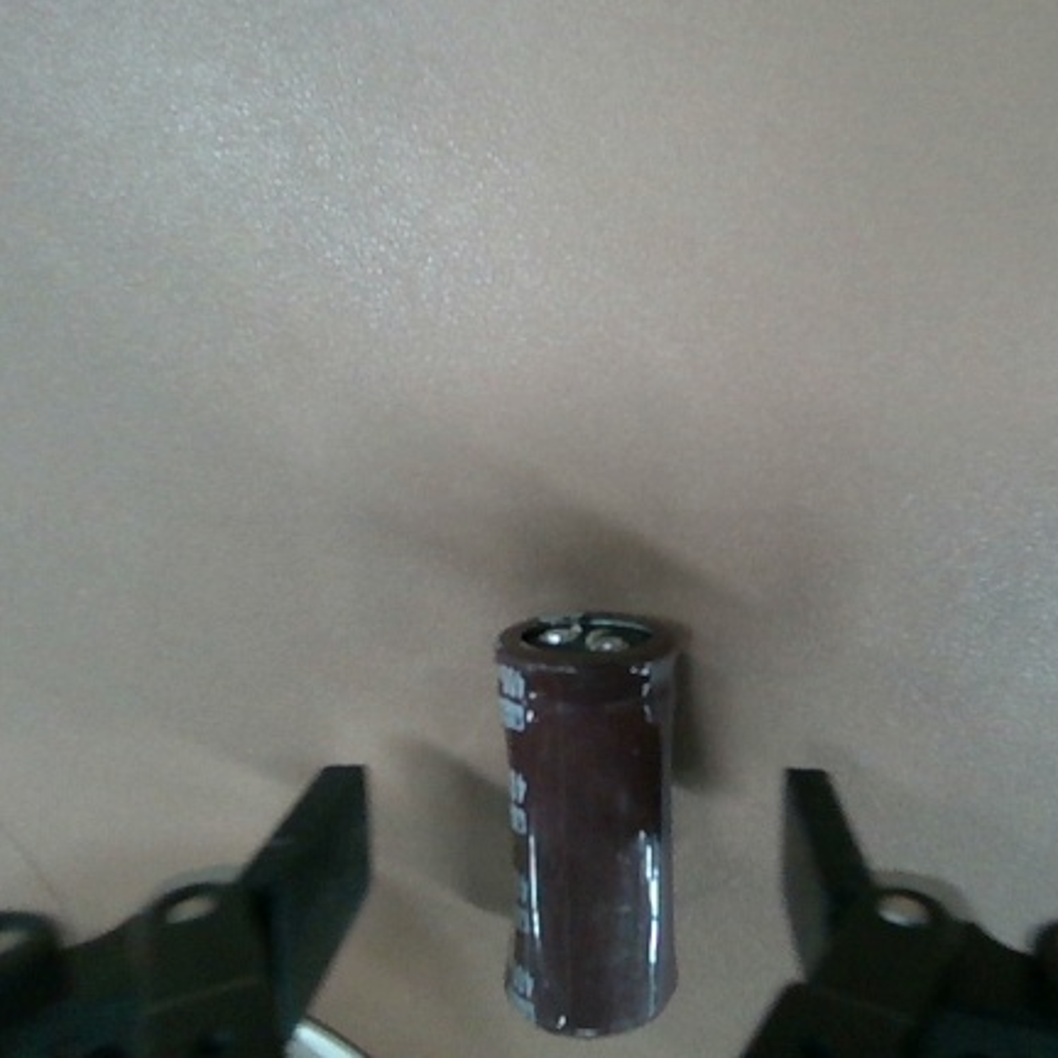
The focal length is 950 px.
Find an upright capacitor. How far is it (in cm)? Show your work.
Location: (589, 851)
Edge pixels: (510, 825), (669, 825)
Apparent size = 669 - 510 = 159 px
Real size: about 2.5 cm
Depth = focal length * real size / apparent size = 950 * 2.5 / 159 = 14.9 cm
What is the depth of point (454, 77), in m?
0.157
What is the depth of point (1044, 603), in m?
0.168
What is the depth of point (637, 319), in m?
0.162
